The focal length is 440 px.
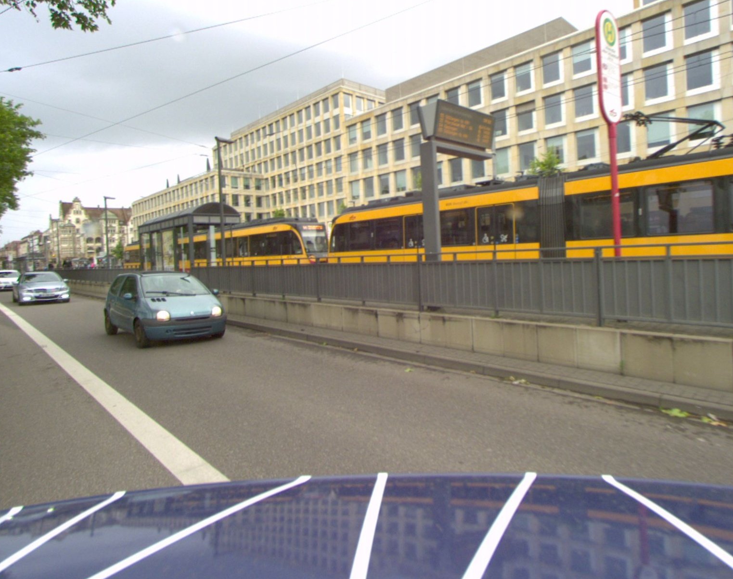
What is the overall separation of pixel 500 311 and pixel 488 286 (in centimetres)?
39

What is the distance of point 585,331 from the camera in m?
5.36

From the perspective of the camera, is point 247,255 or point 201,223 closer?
point 201,223

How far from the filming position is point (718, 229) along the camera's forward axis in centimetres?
1008

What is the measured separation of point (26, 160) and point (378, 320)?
24021 mm

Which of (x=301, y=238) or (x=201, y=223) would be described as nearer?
(x=201, y=223)

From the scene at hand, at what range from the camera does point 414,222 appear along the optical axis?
1753cm

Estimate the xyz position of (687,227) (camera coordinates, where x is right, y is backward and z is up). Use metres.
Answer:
(8.44, -11.02, 1.62)

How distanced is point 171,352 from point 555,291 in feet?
22.9

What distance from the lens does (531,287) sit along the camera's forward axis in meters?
5.70

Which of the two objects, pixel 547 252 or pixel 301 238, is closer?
pixel 547 252

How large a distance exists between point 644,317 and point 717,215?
8062mm

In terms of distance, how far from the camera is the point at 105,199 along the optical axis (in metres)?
23.3

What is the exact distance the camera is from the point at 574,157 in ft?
119

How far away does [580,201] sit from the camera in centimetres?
1248

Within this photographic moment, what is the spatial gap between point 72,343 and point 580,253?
1325 centimetres

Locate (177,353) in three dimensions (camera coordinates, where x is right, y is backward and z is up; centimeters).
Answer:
(-354, -856, -117)

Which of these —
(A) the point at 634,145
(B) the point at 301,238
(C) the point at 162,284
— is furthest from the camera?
(A) the point at 634,145

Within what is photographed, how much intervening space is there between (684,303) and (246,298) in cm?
1044

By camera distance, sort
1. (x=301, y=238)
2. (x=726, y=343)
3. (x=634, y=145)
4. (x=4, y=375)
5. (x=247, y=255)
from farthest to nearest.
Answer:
(x=634, y=145) > (x=247, y=255) > (x=301, y=238) > (x=4, y=375) > (x=726, y=343)

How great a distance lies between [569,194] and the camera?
12737 mm

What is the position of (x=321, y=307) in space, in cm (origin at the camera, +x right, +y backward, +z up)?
(-92, -944, -36)

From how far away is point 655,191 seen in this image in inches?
436
